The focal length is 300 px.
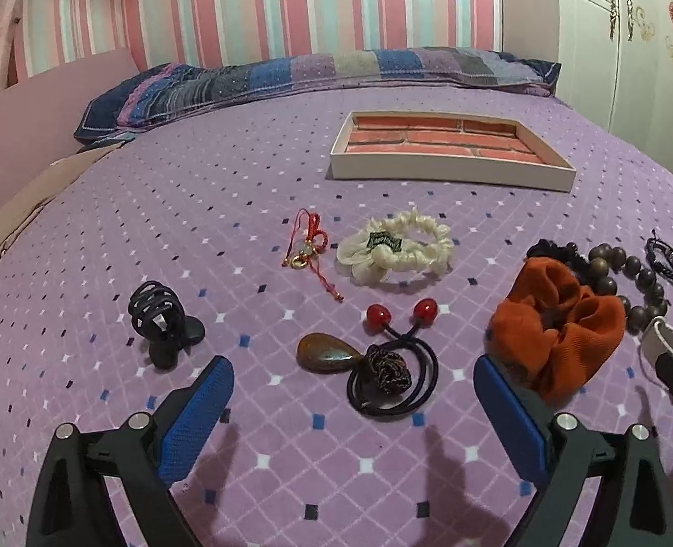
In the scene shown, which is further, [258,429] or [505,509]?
[258,429]

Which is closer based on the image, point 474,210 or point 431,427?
point 431,427

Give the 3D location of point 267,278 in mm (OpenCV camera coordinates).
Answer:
(-54, 4, 236)

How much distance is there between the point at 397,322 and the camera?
19.3 centimetres

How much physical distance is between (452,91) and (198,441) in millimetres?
1126

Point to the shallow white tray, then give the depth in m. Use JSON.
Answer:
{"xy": [450, 176], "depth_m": 0.343}

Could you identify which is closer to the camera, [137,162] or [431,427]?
[431,427]

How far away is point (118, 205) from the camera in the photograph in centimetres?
42.4

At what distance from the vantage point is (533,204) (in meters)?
0.297

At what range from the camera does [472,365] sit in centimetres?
16.2

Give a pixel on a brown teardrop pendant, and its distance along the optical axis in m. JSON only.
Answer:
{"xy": [325, 352], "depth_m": 0.174}

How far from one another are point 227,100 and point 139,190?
28.67 inches

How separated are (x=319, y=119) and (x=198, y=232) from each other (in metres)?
0.434

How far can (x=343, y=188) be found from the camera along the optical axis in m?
0.353

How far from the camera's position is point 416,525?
10.1cm

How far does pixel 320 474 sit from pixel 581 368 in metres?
0.143

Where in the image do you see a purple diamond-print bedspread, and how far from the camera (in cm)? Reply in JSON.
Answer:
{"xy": [106, 236], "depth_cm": 34.1}

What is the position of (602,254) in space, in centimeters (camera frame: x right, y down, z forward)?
(22.8, -1.7, 18.7)

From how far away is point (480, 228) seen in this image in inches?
10.66

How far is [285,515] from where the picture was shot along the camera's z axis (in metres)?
0.111
